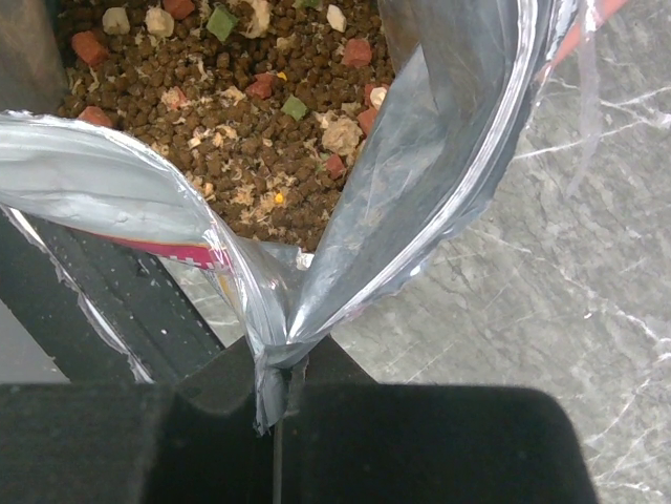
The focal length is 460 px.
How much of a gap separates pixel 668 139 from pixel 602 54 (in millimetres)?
98

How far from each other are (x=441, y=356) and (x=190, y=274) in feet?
0.756

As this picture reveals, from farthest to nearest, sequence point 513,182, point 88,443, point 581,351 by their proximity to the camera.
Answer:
point 581,351, point 513,182, point 88,443

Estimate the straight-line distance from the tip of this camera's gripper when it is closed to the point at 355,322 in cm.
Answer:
25.4

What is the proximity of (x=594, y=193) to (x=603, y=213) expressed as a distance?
0.065ft

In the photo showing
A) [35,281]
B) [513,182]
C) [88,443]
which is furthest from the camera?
[513,182]

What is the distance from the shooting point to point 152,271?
0.366 meters

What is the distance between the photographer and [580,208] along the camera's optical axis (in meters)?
0.413

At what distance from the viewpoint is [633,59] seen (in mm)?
406

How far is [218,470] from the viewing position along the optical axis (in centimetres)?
4.9

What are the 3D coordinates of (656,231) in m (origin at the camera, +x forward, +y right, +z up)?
(0.426, 0.292, 0.019)

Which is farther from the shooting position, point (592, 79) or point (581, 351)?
point (581, 351)

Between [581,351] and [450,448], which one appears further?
[581,351]

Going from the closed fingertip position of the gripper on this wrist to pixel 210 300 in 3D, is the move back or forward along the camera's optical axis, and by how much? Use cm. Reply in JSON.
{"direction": "forward", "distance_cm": 22.8}

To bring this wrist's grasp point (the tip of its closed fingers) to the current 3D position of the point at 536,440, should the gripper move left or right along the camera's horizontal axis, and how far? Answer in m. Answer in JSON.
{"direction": "right", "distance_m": 0.028}

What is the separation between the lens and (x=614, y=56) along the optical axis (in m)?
0.403

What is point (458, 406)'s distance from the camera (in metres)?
0.033

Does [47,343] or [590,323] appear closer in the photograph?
[47,343]

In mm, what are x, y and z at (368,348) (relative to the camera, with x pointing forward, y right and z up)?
(400, 28, -84)

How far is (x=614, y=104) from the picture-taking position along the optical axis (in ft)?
1.337

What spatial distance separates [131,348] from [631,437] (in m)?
0.468

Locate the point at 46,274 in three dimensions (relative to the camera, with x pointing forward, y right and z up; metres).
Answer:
(0.351, -0.232, -0.018)

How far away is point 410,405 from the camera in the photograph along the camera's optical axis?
33mm

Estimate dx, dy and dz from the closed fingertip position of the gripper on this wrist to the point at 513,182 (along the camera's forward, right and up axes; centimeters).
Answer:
(25.4, 16.7, 7.9)

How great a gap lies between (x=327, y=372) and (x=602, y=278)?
41.6cm

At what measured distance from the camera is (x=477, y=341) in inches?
16.28

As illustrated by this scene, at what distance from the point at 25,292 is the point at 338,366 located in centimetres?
36.2
